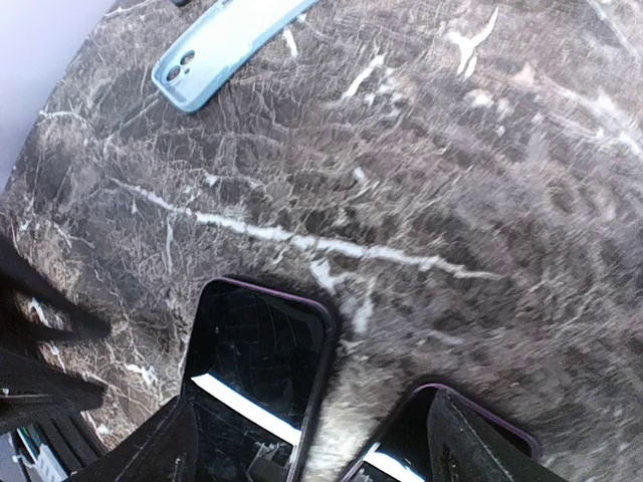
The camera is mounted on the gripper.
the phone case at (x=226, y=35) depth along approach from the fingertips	21.6cm
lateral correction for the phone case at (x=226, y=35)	left
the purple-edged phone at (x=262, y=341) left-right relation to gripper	left
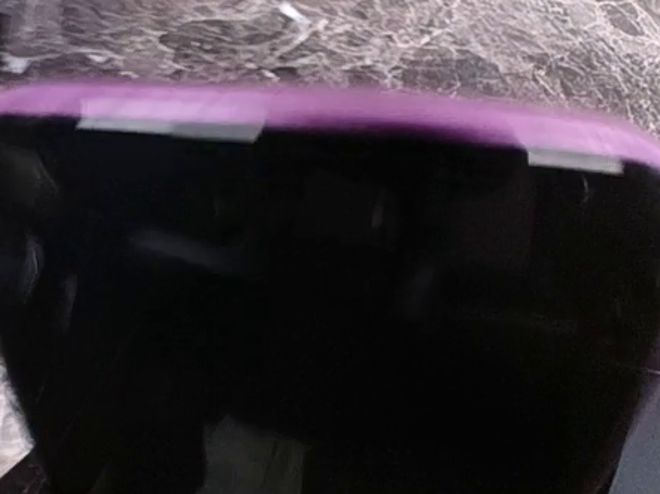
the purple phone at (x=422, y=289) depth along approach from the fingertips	3.1cm
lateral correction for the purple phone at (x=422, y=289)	right
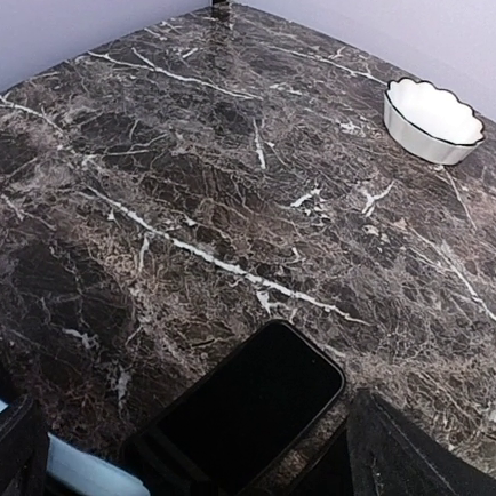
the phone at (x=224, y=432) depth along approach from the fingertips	8.2cm
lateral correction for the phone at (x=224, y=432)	right
